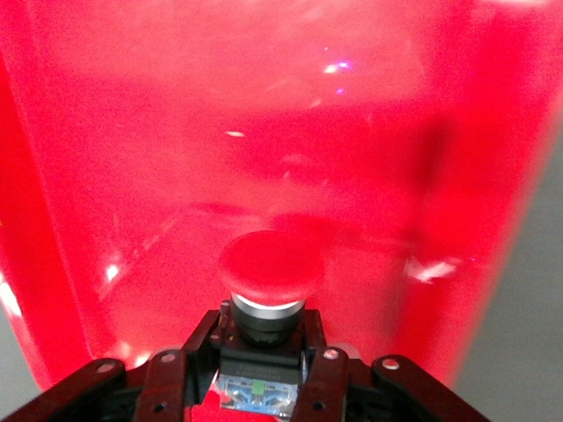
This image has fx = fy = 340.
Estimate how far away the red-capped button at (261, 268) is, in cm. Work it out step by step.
Physical size ~ 3.8 cm
Opposite edges: (220, 268), (323, 268)
Size in the image = 323 - 220 = 103 px
Distance from the camera = focal length * physical size / size in the image = 340 * 3.8 / 103 = 12.5 cm
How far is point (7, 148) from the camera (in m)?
0.187
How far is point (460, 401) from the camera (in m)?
0.092
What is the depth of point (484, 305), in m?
0.187
